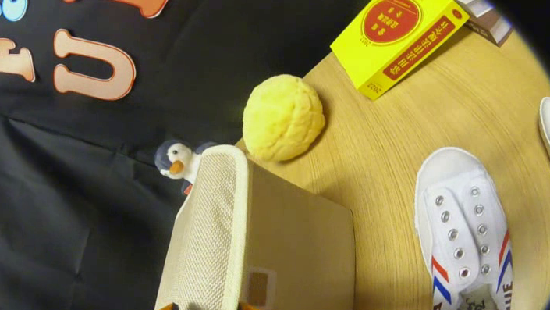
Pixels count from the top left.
The yellow ball @ (282,117) is more remote from the camera than the box lid @ (208,260) by 9.8 in.
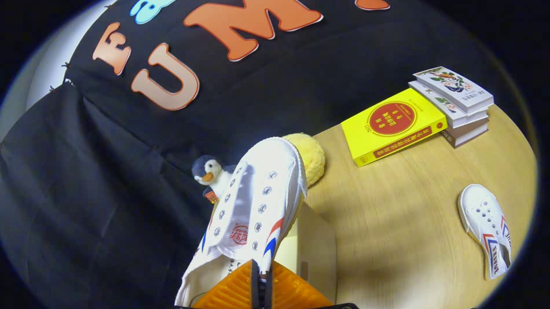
The small penguin toy @ (209,176) is more remote from the camera than the round yellow plush @ (311,157) by 4.4 in.
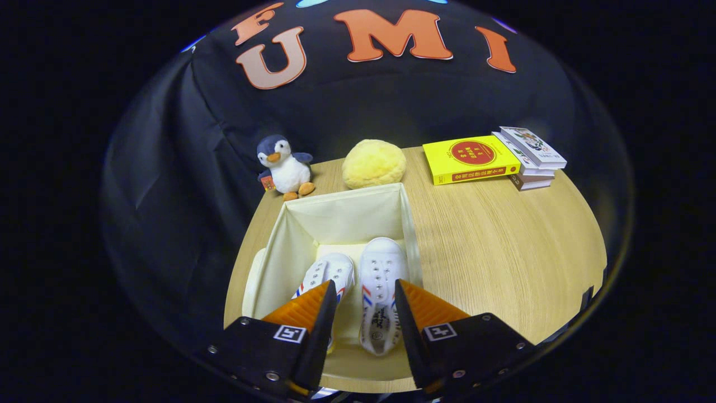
The yellow plush ball @ (373,163) is more remote from the camera than the storage box @ (341,215) by 4.4 in.
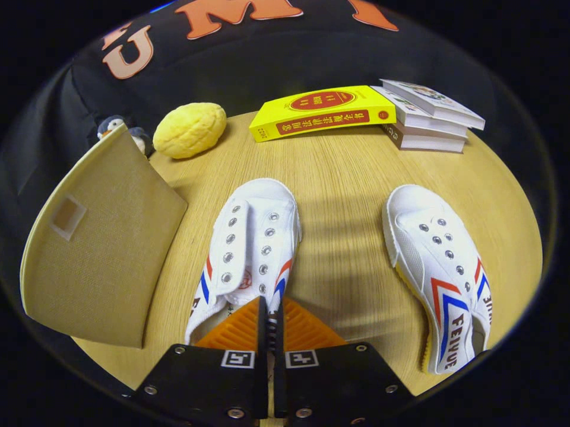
The yellow book @ (324,112) is more remote from the camera than the spot at pixel (221,339) by 7.0 in.
